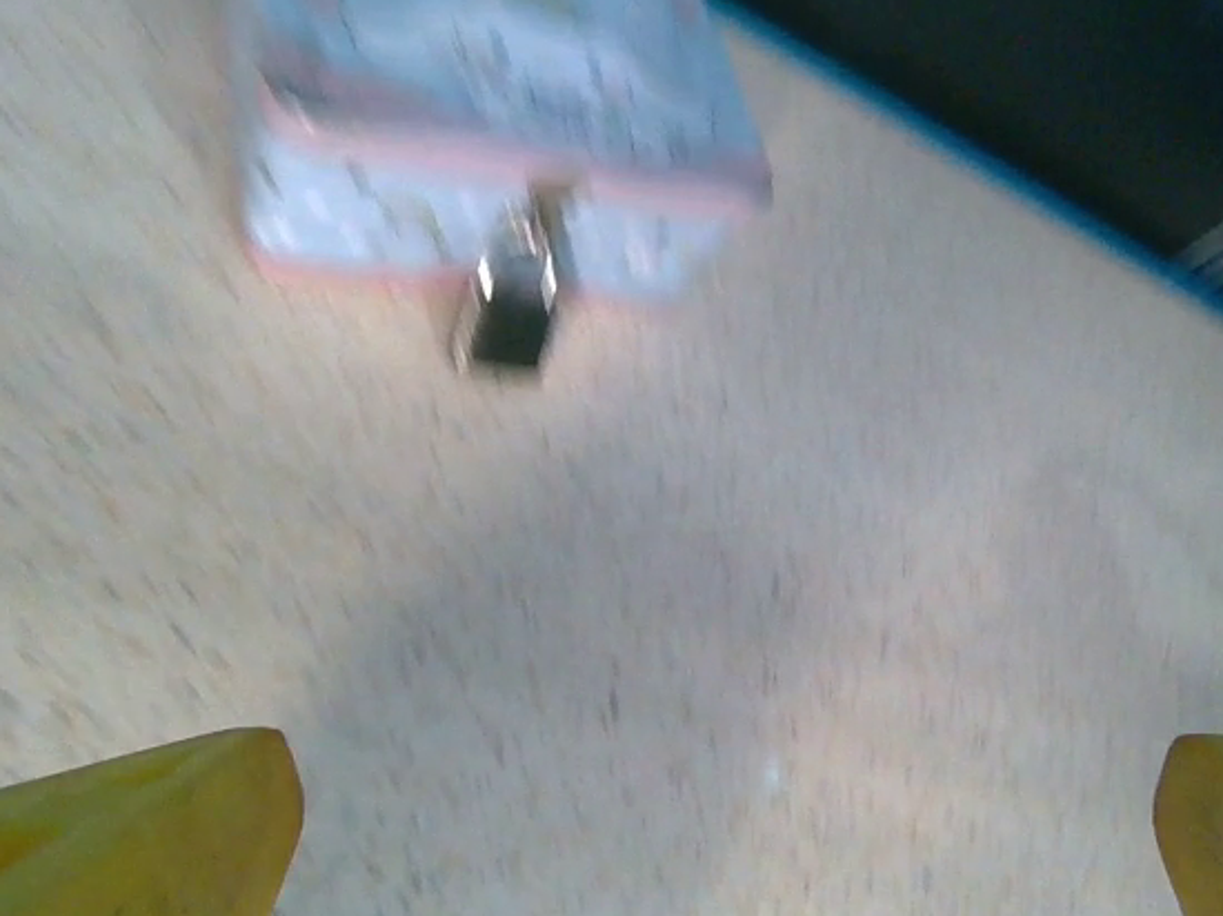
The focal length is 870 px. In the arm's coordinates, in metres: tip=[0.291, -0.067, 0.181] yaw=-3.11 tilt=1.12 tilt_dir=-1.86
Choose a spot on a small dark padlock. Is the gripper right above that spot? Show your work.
Small dark padlock: pixel (505, 319)
Going straight down, the gripper lands at: (358, 893)
Gap right in the picture ≈ 0.006 m
Gap up in the picture ≈ 0.177 m
Picture right, in the arm's axes = (cos(yaw), sin(yaw)) = (cos(-3.11), sin(-3.11)) = (-1.000, -0.032)
Picture up, in the arm's axes = (-sin(yaw), cos(yaw)) = (0.032, -1.000)
Move = gap right · picture right + gap up · picture up = 0.006 · (-1.000, -0.032) + 0.177 · (0.032, -1.000) = (0.000, -0.177) m
New position = tip + move = (0.291, -0.067) + (0.000, -0.177) = (0.291, -0.244) m
Distance to move = √(0.000² + (-0.177)²) = 0.177 m
Lined up (within 0.02 m)? 0.177 ≥ 0.02, so no
